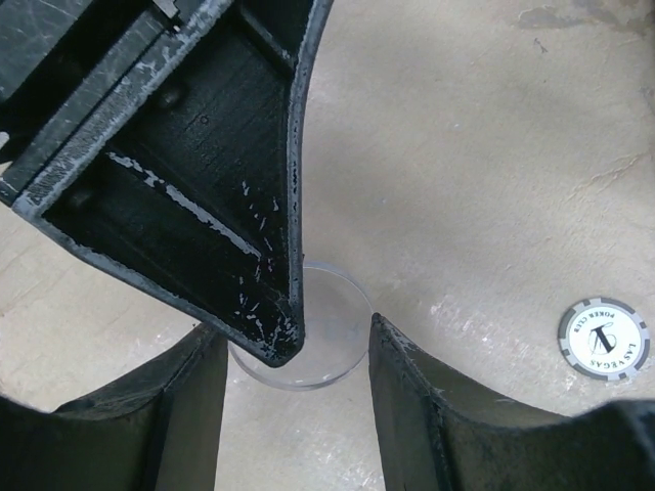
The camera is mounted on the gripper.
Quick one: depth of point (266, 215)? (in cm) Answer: 11.2 centimetres or so.
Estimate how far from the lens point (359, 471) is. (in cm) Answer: Maybe 23.2 centimetres.
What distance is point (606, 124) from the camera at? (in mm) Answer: I'd say 237 millimetres.
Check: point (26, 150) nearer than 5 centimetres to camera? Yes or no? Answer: No
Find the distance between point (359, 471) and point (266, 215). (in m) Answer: My estimate is 0.177 metres.
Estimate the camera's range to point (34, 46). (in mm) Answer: Its depth is about 79 millimetres.
